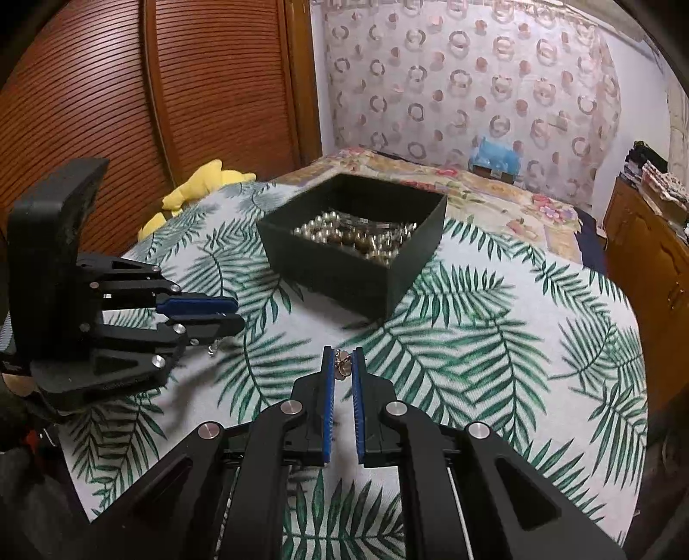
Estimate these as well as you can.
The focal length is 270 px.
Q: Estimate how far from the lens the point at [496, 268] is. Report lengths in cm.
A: 23.2 cm
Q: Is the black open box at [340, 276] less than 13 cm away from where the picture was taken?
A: no
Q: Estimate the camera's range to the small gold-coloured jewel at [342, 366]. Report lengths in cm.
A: 13.8 cm
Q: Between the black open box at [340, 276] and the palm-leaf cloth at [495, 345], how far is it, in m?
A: 0.129 m
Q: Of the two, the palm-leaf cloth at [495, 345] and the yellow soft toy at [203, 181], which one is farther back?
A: the yellow soft toy
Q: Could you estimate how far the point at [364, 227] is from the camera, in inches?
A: 10.6 in
